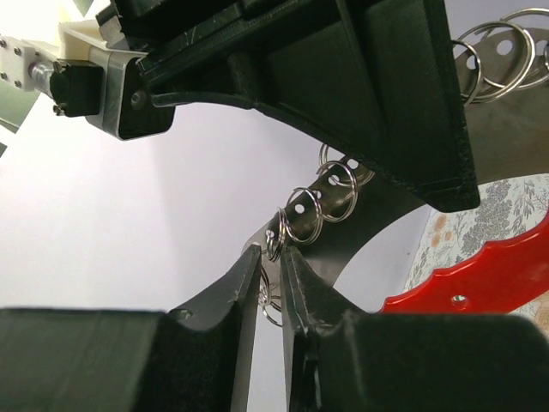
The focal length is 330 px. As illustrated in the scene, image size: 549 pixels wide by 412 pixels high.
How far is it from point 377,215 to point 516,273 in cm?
5.3

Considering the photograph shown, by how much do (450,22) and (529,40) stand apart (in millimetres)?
641

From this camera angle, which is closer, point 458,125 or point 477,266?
point 458,125

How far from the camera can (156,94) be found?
4.84 inches

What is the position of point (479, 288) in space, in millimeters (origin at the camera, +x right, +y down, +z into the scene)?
(78, 30, 127)

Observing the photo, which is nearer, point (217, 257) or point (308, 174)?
point (217, 257)

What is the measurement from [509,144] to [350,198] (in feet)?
0.19

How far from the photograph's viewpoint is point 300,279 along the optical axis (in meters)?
0.10

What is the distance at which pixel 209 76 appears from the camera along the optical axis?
0.386 feet

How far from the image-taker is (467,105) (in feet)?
0.38

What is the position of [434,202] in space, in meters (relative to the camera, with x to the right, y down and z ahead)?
(0.054, -0.003, 0.114)

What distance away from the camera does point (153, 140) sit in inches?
29.43

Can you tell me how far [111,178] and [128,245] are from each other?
0.500 feet

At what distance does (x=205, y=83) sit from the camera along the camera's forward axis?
119mm

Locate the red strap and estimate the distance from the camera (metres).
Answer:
(467,287), 0.128 metres

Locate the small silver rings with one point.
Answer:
(273, 251)

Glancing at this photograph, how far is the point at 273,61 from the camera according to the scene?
11.2 centimetres

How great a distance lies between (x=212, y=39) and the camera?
106 mm

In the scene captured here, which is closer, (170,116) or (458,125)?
(458,125)
